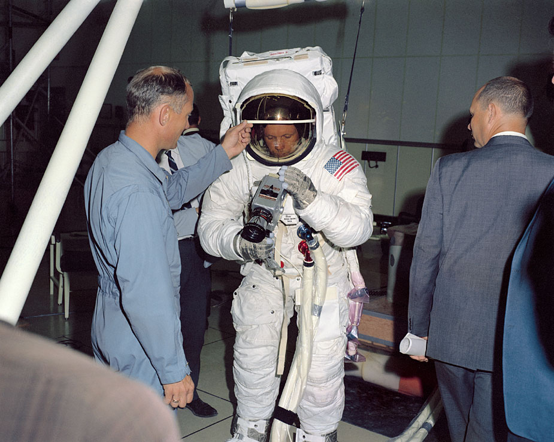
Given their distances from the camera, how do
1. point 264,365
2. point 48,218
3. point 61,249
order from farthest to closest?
point 61,249 → point 264,365 → point 48,218

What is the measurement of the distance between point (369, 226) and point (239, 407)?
1132 millimetres

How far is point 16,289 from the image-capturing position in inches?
29.3

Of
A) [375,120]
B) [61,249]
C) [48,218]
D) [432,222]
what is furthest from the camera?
[375,120]

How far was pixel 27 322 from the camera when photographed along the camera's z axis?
180 inches

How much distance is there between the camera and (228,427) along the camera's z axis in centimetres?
298

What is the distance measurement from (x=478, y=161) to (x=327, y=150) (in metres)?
0.78

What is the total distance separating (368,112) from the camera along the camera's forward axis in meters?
8.11

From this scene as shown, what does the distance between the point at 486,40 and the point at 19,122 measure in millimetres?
9061

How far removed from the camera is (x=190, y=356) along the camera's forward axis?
9.98 feet

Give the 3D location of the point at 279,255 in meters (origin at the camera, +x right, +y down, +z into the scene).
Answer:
(0.01, 0.17, 2.51)

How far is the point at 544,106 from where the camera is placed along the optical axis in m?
6.23

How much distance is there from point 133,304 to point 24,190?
10.2m

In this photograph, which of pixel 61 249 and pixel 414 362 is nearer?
pixel 414 362

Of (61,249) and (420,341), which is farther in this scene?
(61,249)

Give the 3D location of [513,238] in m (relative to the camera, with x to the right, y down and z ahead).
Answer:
(0.92, 0.07, 1.95)

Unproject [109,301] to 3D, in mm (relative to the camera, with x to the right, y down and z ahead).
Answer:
(-617, 298, 1852)

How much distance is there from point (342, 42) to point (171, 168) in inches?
236

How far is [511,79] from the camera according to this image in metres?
2.13

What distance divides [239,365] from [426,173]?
5890mm

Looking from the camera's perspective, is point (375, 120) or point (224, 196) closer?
point (224, 196)

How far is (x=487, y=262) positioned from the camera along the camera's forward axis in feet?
6.55

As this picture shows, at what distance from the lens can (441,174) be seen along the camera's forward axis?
2090 mm
